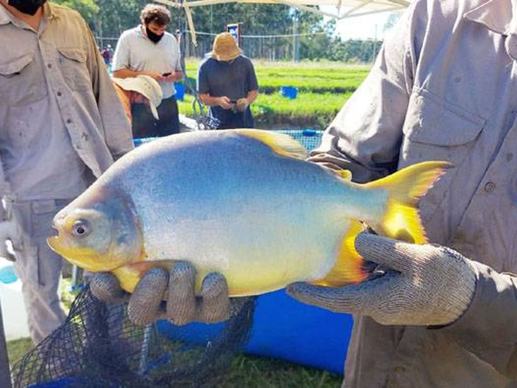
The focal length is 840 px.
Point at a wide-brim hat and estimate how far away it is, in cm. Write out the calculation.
Location: (144, 89)
Edge pixels: (114, 78), (161, 101)
Span in the image = √((161 − 114)² + (101 − 78)²) = 52 px
Actual span ≈ 31.2 cm
Distance = focal length × actual span / span in the image = 840 × 31.2 / 52 = 504.0 cm
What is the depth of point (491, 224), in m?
2.26
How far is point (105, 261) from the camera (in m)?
2.11
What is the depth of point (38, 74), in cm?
338.7
